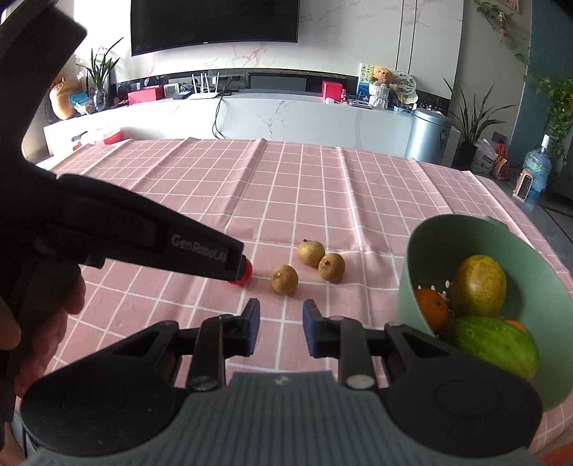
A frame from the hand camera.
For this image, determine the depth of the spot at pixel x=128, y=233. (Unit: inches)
3 in
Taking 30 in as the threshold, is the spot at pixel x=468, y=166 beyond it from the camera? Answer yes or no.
yes
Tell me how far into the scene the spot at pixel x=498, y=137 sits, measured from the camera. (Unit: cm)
163 cm
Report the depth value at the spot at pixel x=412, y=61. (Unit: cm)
140 cm
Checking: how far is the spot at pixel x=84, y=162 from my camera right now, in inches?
19 in
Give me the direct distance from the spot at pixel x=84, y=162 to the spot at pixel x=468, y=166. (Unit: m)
2.22 m
